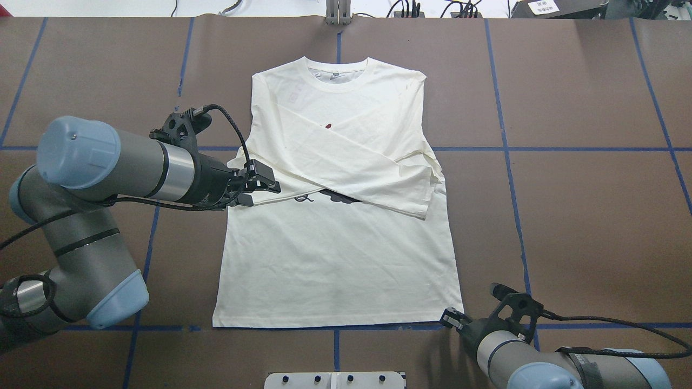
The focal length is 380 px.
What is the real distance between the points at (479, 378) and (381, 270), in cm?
27.4
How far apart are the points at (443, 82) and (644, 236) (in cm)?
57.4
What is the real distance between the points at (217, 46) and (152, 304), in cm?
66.1
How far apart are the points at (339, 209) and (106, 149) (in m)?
0.506
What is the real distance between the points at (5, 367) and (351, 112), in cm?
87.4
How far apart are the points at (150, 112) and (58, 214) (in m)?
0.555
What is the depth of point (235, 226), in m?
0.826
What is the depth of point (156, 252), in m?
0.807
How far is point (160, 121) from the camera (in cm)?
92.8
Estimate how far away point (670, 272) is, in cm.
80.0
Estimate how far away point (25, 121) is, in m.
0.909
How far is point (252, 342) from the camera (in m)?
0.745
